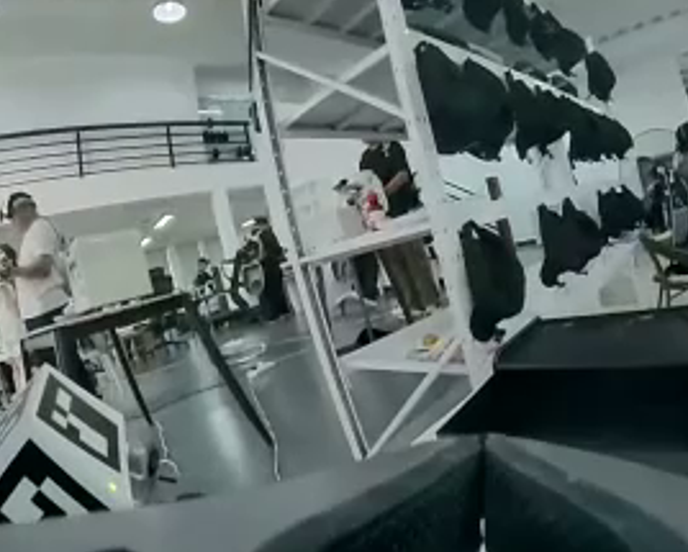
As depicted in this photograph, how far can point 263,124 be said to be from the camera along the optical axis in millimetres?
1203

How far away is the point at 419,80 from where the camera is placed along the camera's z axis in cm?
75.7

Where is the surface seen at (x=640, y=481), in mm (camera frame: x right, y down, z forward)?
(59, 46, 61)

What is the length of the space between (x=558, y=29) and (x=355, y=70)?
1.024 metres

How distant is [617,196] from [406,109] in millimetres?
1363

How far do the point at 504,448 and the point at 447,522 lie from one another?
0.024 metres

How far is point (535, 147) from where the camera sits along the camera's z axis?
1054 mm

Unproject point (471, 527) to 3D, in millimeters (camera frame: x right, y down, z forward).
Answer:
(31, 72, 95)

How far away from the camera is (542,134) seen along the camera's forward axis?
1.060 meters

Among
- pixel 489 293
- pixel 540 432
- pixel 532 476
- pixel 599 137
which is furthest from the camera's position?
pixel 599 137

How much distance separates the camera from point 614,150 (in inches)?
62.70

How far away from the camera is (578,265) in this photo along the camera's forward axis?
41.99 inches

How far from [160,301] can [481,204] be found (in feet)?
3.988

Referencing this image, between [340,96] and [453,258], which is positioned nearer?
[453,258]

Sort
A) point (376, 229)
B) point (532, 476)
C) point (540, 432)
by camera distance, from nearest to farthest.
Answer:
1. point (532, 476)
2. point (540, 432)
3. point (376, 229)

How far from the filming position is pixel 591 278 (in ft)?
3.819

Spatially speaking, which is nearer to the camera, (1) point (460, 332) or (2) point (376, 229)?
(1) point (460, 332)

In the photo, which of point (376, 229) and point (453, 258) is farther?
point (376, 229)

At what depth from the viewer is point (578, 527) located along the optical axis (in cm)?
6.0

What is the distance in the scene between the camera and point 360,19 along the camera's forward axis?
1.321 meters

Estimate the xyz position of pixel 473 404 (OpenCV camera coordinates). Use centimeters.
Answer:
(12.5, 13.4, 37.1)

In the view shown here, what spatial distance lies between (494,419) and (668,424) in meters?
0.182

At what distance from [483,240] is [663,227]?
1.535 metres
